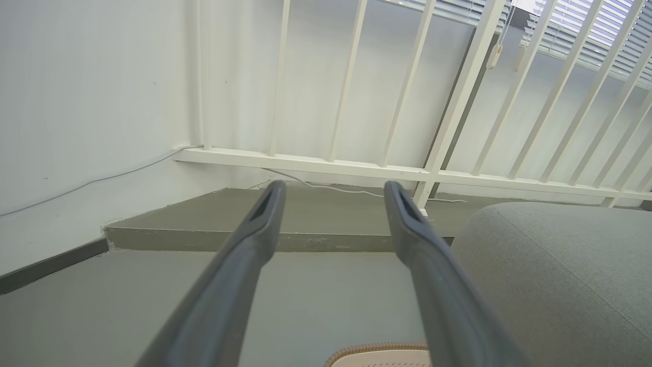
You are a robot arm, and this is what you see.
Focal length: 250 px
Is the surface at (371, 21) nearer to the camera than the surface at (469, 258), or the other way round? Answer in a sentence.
Pretty sure it's the surface at (469, 258).
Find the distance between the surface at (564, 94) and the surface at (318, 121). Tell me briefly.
Estimated: 93.0 centimetres.
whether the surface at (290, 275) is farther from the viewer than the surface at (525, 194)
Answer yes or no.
no
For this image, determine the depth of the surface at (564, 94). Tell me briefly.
Estimated at 88.5 centimetres.
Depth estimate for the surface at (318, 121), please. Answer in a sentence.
I'd estimate 90.5 centimetres.
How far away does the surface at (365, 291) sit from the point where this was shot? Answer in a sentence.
It's roughly 68.8 centimetres from the lens.
